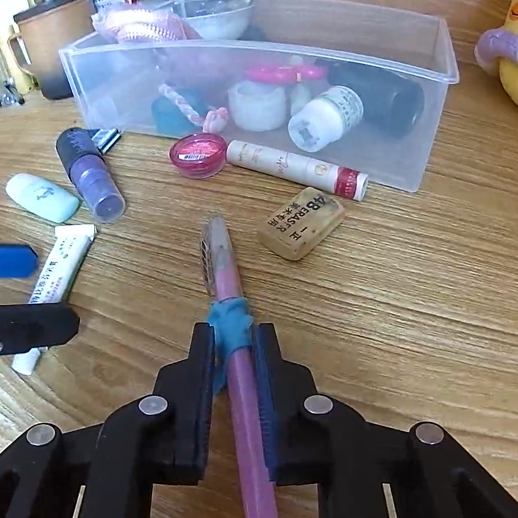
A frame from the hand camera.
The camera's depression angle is 50°.
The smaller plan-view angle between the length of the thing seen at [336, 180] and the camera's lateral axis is 29°.
